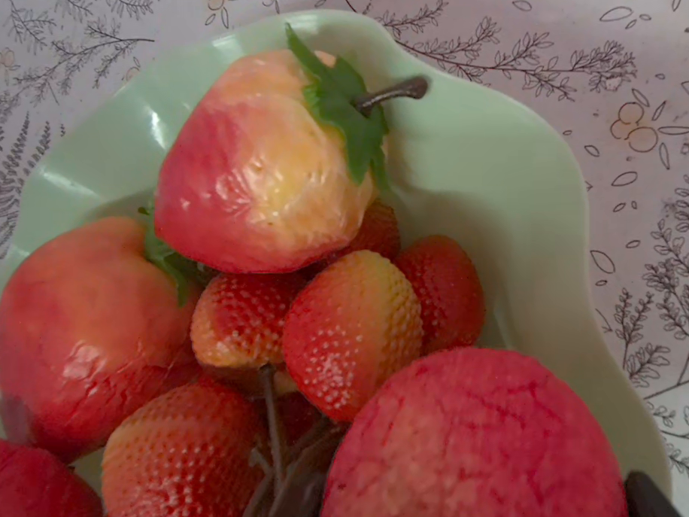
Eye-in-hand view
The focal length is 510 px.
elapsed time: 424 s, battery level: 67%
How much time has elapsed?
The elapsed time is 424 seconds.
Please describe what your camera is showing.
A pale green bowl with a wavy rim holds shiny red and yellow fruits that look artificial, on a light tablecloth with a leafy line pattern.
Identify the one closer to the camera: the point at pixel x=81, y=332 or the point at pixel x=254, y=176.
Between the point at pixel x=254, y=176 and the point at pixel x=81, y=332, the nearer to the camera turns out to be the point at pixel x=254, y=176.
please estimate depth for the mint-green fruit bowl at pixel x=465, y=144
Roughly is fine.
The camera sees the mint-green fruit bowl at pixel x=465, y=144 at a depth of 13 cm.
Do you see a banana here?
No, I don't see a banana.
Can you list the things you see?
I see a pale green wavy-edged bowl, several red and yellow artificial-looking fruits, and a tablecloth printed with plants.
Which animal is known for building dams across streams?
The beaver.
